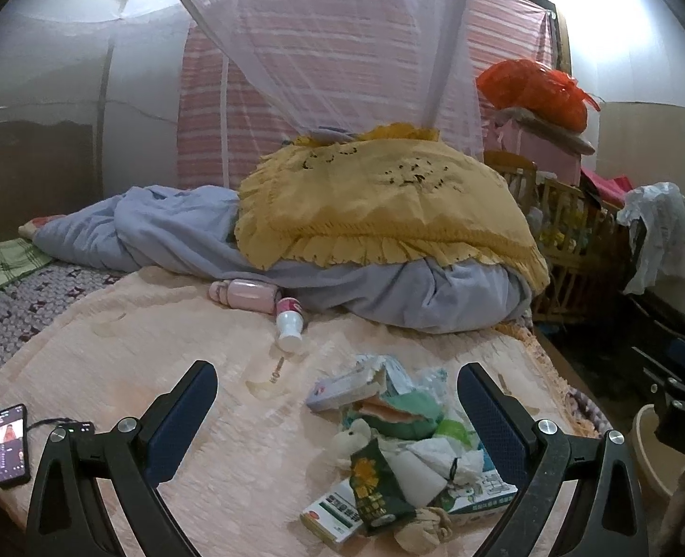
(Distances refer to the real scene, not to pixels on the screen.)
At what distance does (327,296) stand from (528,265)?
42.5 centimetres

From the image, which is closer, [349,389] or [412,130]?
[349,389]

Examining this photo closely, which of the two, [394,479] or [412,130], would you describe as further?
[412,130]

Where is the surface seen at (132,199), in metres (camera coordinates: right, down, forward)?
(-0.776, -0.299, 0.837)

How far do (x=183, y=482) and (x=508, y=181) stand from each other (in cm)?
137.5

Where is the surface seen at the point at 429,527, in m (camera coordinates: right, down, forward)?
(0.077, 0.215, 0.173)

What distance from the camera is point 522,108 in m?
0.96

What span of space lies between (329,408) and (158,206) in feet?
2.83

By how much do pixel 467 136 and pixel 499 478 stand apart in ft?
2.73

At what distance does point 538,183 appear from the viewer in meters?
0.87

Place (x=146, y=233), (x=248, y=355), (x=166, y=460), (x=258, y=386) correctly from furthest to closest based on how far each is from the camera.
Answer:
1. (x=146, y=233)
2. (x=248, y=355)
3. (x=258, y=386)
4. (x=166, y=460)

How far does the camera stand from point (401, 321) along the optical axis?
529 millimetres

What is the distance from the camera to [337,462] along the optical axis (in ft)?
0.83

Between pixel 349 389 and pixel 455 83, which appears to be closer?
pixel 349 389

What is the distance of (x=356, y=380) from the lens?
13.25 inches

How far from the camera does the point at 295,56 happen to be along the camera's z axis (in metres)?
0.46

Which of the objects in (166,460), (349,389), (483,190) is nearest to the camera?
(166,460)

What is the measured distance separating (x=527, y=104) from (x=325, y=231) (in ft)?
3.89

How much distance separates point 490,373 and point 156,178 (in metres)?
1.90

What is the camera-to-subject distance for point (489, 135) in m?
1.25

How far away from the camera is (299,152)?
0.64 meters

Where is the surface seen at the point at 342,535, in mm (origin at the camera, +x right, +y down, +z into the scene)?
(1, 227, 181)

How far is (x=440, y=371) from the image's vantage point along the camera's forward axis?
1.319ft
